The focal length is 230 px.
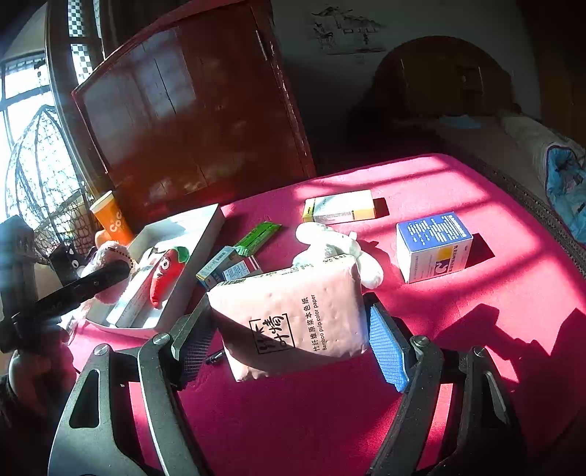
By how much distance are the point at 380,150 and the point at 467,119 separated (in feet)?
3.467

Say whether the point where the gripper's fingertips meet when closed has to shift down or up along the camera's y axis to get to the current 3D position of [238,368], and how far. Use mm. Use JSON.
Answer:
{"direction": "down", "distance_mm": 29}

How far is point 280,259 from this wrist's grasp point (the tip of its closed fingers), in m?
0.200

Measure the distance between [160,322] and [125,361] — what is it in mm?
219

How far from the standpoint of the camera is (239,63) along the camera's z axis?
13.62 inches

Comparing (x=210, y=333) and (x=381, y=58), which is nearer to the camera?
(x=210, y=333)

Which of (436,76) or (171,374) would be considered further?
(436,76)

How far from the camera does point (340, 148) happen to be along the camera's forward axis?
1370mm

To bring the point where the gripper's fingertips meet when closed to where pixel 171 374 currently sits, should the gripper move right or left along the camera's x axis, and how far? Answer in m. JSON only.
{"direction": "left", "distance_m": 0.044}

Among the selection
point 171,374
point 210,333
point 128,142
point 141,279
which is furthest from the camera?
point 128,142

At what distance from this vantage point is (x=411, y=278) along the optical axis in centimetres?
21.9

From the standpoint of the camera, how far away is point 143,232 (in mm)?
501

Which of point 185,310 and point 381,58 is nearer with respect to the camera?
point 185,310

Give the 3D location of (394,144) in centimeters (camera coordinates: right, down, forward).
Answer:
(62.1, -56.0, 115.5)

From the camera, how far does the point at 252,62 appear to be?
34.7 centimetres

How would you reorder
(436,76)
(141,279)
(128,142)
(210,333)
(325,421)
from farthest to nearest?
(436,76) > (128,142) > (141,279) > (325,421) > (210,333)

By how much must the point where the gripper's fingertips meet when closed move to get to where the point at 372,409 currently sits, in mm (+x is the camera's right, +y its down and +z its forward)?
(68, 106, 10)

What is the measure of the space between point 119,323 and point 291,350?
0.344 metres

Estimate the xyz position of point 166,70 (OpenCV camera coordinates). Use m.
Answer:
(-0.270, -0.370, 0.334)

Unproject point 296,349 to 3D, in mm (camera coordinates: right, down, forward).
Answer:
(3, 52, 98)

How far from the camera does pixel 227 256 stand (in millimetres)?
311

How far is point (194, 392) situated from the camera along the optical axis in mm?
192

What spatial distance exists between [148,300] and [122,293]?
19.9 centimetres

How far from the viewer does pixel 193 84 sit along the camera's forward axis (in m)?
0.365

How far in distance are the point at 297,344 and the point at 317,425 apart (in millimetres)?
119

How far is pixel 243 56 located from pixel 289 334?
48.4 centimetres

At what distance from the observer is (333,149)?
1.404m
